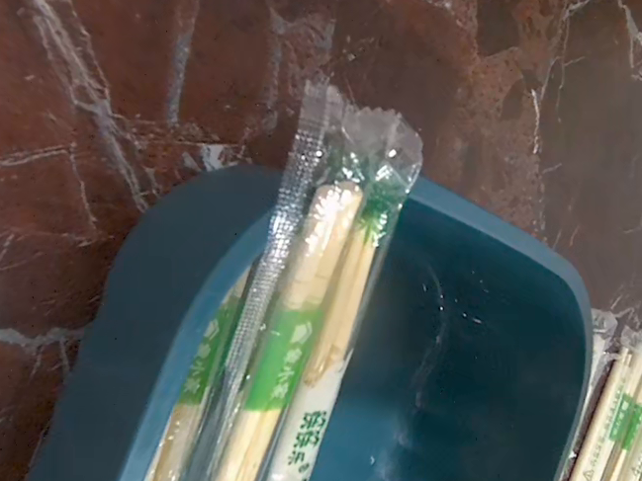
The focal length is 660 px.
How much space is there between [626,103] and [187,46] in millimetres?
236

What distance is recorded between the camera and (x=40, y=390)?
0.591ft

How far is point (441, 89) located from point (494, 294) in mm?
73

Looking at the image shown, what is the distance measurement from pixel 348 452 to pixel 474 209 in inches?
4.99

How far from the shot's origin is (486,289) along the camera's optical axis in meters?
0.235

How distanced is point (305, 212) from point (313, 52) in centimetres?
8.7

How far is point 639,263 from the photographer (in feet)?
1.210

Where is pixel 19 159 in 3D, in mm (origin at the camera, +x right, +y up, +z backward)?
(-71, 18, -162)

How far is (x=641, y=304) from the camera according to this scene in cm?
38.3

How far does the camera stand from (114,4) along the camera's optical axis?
0.166 metres

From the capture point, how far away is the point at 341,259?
0.465ft

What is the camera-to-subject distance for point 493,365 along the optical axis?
24.5cm

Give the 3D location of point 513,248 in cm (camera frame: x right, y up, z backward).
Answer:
(5.4, -0.2, -18.4)

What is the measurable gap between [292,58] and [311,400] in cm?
9.7

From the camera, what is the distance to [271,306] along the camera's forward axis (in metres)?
0.140

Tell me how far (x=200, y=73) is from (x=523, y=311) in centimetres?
13.0

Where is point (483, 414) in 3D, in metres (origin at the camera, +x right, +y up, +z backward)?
(0.061, -0.060, -0.247)

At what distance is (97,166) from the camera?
0.174 metres
